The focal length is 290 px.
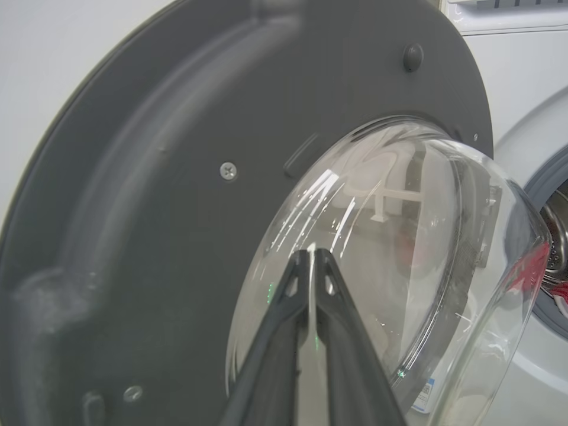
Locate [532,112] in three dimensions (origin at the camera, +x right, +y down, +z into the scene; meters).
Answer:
(0.314, -0.130, 0.329)

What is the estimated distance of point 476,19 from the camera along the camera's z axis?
1.127ft

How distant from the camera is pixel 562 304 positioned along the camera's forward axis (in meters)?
0.39

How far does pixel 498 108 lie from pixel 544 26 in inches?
3.95

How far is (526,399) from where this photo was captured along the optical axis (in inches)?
16.13

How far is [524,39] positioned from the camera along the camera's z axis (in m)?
0.32

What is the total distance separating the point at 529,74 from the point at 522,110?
4.2cm

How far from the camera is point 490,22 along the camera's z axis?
13.17 inches

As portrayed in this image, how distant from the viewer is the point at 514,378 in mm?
412

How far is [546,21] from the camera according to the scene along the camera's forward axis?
11.74 inches

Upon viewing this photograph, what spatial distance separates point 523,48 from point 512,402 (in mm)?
555

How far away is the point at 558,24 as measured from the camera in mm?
291

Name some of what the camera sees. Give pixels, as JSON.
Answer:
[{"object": "door", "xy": [150, 177]}]

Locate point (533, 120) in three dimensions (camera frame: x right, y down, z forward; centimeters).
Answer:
(32.5, -12.3, 33.8)
